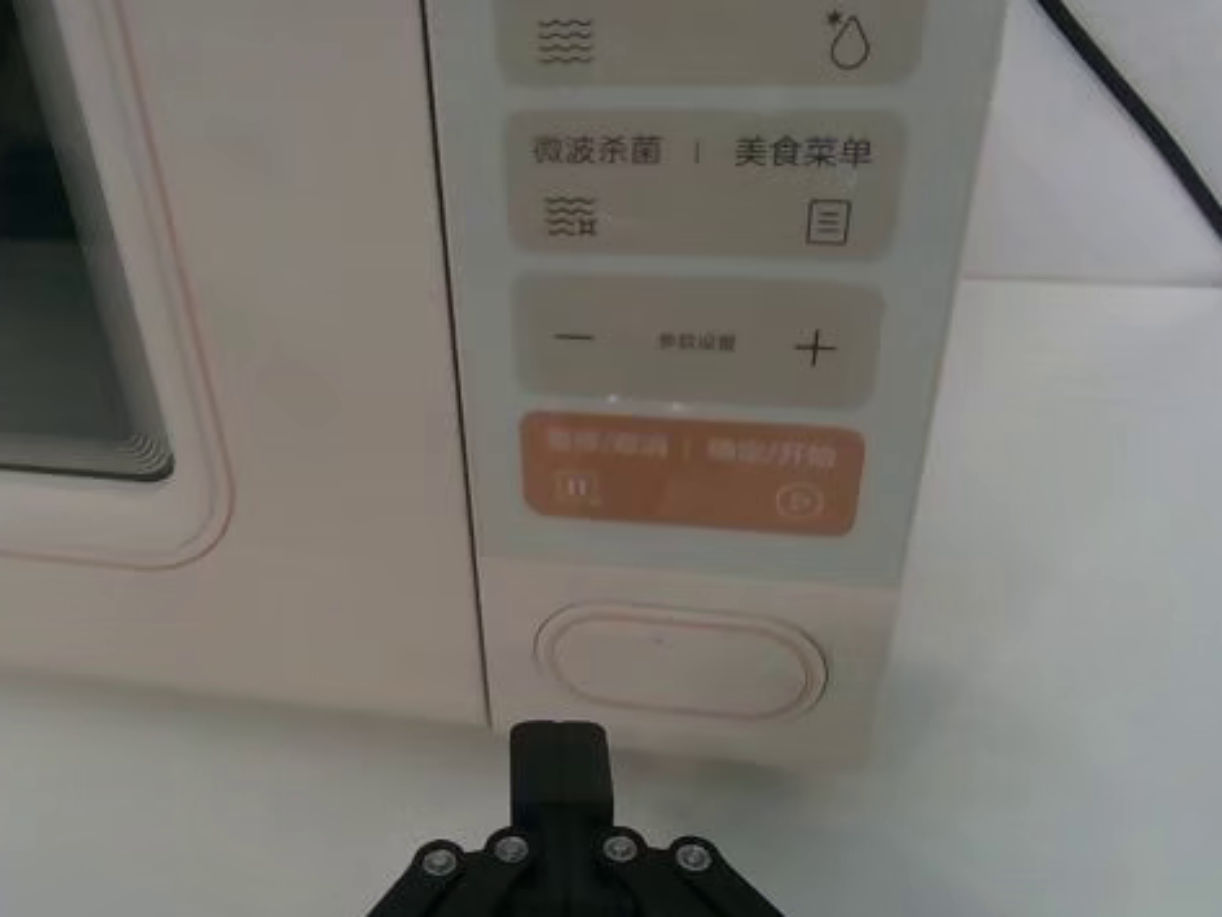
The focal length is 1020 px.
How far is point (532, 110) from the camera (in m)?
0.154
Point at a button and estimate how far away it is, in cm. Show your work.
Pixel: (689, 664)
Opposite edges: (539, 648), (827, 677)
Size in the image = √((827 − 539)² + (677 − 648)²) = 289 px
Actual size ≈ 5.8 cm
Depth = focal length × actual size / size in the image = 1020 × 5.8 / 289 = 20.5 cm
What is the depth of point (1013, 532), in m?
0.301
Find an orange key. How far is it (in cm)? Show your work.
Pixel: (689, 470)
Opposite edges: (521, 462), (860, 483)
Size in the image = √((860 − 521)² + (483 − 462)²) = 340 px
Actual size ≈ 6.0 cm
Depth = focal length × actual size / size in the image = 1020 × 6.0 / 340 = 18.0 cm
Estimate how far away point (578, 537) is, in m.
0.193
